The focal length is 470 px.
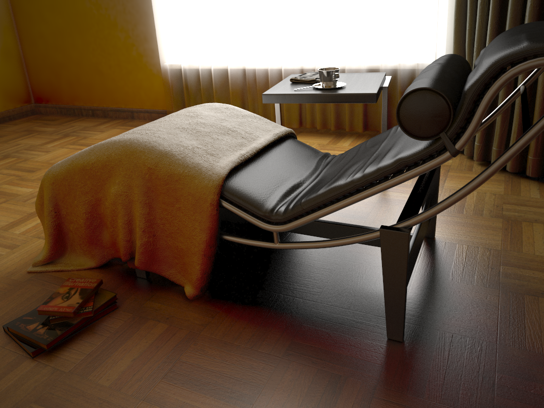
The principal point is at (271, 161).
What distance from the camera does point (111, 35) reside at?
12.7 ft

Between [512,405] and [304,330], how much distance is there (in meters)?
0.54

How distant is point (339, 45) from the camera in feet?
9.83

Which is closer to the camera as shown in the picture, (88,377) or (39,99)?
(88,377)

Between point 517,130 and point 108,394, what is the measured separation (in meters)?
2.05

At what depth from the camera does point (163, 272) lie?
1588 millimetres

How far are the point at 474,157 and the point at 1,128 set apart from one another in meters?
3.79

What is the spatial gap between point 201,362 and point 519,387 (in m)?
0.80

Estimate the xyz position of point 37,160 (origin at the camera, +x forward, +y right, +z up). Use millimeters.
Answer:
(3116, -1558, 7)

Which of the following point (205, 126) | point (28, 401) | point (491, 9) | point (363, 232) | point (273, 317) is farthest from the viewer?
point (491, 9)

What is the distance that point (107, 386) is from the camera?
3.98 feet

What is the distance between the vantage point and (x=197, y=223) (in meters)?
1.46

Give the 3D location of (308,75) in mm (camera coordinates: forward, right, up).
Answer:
(2327, 183, 427)

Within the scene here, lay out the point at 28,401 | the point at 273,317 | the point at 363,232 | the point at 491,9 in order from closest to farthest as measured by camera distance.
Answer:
the point at 28,401, the point at 273,317, the point at 363,232, the point at 491,9

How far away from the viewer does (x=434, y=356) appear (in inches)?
48.6

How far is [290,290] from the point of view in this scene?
5.10ft

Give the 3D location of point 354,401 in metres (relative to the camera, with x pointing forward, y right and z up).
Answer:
(1.12, 0.20, -0.57)

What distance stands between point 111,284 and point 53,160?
173 centimetres

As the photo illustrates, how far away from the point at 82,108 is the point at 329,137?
2.42m

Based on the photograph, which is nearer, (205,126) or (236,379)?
(236,379)

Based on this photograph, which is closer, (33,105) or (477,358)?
(477,358)

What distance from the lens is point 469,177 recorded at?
235cm

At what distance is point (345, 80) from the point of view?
88.1 inches
